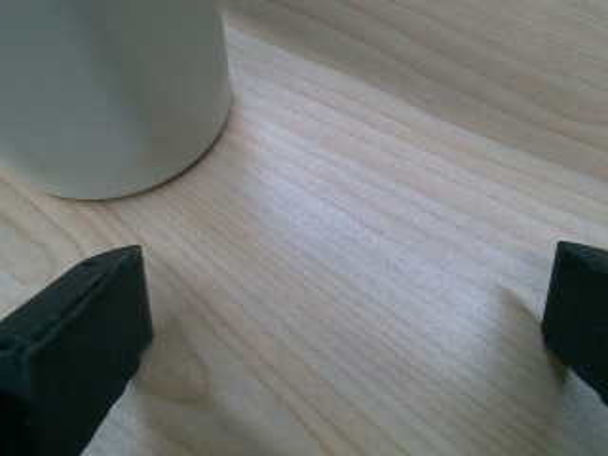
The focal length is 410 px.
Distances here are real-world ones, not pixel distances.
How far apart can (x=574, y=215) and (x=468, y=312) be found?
0.042 m

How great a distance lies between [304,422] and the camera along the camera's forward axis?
88mm

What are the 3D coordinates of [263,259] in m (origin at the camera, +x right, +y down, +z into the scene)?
(-0.010, 0.008, 0.105)

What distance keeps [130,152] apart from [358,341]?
0.069 m

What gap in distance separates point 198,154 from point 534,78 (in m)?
0.109

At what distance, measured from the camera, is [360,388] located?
3.58 inches

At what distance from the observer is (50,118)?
0.268 feet

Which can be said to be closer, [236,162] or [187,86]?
[187,86]

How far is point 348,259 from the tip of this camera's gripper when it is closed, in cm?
0.8

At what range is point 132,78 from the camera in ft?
0.270

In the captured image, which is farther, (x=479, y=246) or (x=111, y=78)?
(x=479, y=246)

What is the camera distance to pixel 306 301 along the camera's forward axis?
100 mm

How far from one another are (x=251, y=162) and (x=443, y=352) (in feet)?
0.232

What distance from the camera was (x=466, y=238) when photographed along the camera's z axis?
4.20 inches

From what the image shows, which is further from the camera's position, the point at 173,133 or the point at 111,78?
the point at 173,133

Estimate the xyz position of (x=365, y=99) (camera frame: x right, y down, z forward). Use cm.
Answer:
(1.9, -4.0, 12.8)

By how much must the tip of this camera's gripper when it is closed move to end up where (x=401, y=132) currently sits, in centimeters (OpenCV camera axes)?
(1.8, -3.5, 1.0)

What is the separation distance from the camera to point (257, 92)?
0.130 metres

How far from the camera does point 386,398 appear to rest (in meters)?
0.090

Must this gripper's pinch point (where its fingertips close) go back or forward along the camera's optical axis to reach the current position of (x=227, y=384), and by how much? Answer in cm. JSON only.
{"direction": "back", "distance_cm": 2.1}

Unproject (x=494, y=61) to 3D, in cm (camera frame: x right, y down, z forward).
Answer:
(6.3, -5.5, 13.5)

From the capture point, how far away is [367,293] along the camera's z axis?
0.101 metres

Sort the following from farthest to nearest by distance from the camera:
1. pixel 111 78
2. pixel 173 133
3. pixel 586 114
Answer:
pixel 586 114 → pixel 173 133 → pixel 111 78

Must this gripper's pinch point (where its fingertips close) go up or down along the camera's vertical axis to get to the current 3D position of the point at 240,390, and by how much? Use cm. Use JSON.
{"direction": "down", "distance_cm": 2.9}

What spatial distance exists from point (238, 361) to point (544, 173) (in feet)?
0.319

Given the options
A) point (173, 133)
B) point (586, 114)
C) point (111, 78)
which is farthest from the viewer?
point (586, 114)

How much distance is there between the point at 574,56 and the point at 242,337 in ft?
0.457
